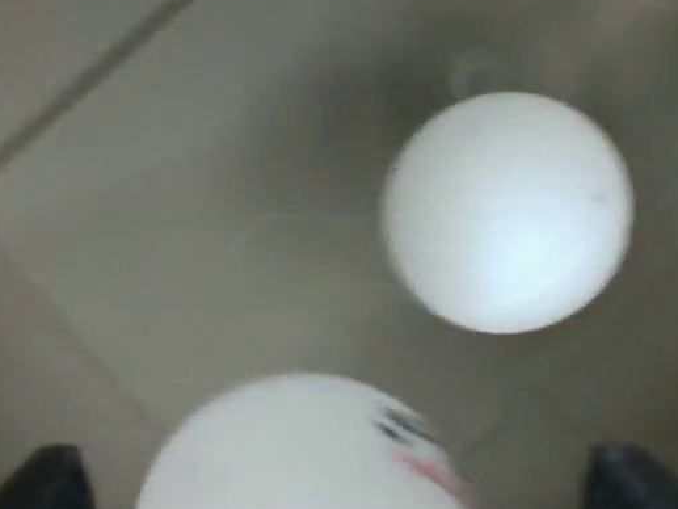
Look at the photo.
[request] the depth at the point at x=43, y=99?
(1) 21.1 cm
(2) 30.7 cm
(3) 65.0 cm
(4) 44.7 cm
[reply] 1
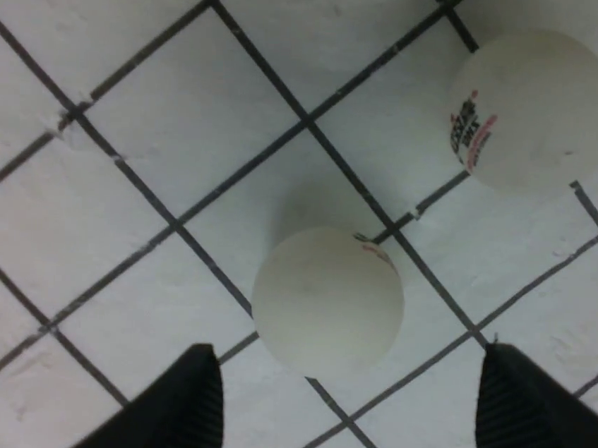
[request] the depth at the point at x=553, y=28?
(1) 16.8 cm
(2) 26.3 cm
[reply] 1
